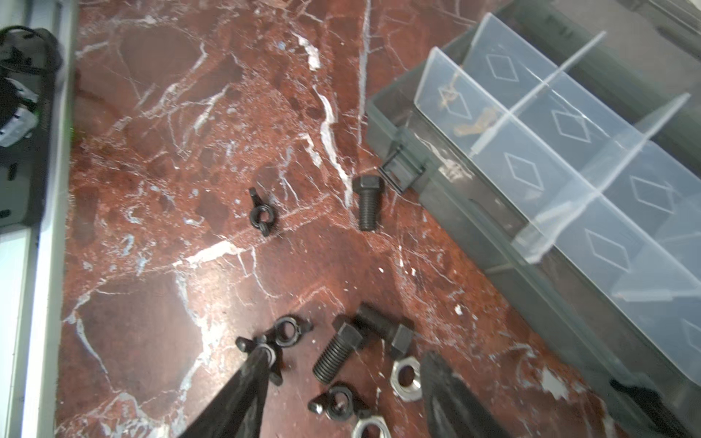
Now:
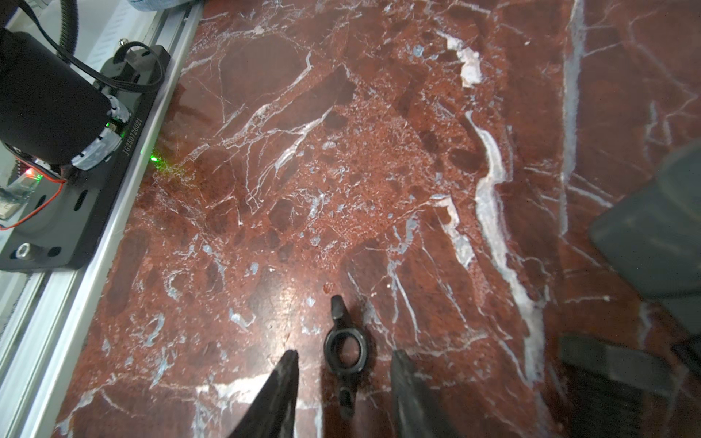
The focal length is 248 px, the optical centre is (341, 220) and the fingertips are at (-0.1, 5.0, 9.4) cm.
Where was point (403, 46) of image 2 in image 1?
[271, 42]
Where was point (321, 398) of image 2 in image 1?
[252, 243]
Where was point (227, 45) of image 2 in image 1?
[121, 31]
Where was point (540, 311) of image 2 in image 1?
[350, 179]
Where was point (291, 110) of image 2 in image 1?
[197, 87]
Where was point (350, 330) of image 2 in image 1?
[263, 206]
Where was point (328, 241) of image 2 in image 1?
[242, 167]
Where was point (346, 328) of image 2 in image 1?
[261, 205]
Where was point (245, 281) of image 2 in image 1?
[190, 201]
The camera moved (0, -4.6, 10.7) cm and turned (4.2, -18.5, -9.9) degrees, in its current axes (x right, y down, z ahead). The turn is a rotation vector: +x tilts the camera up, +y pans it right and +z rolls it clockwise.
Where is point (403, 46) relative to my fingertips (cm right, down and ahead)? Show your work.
In image 1: (271, 42)
Lens distortion: small, but non-square pixels can throw off triangulation
Estimated depth ≈ 17.7 cm
Right of the camera ≈ 4.4 cm
Down from the camera ≈ -11.7 cm
From the fingertips = (right, down, depth) − fingertips = (4.4, -11.7, 17.7) − (-0.1, 5.0, 9.4) = (4.5, -16.7, 8.3) cm
If I closed now, would that point be between the fingertips? no
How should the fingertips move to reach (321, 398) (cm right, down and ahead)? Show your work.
In image 1: (252, 243)
Lens distortion: small
Corrected for the turn = (252, 243) rotated by (-4.2, 18.5, 9.9) degrees = (331, 251)
Shift in y = 251 − 398 = -147 px
Pixels from centre = 251 − 220 = 31 px
Depth = (focal length × move down − pixels from centre × move ahead) ÷ shift = (248 × (-4.6) − 31 × 10.7) ÷ (-147) = (-1140.8 − 331.7) ÷ (-147) = -1472.5 ÷ (-147) = 10.0 cm
Right of the camera ≈ -0.8 cm
Down from the camera ≈ 6.7 cm
From the fingertips = (right, down, depth) − fingertips = (-0.8, 6.7, 10.0) − (-0.1, 5.0, 9.4) = (-0.7, 1.7, 0.6) cm
If I closed now, would that point be between the fingertips? maybe
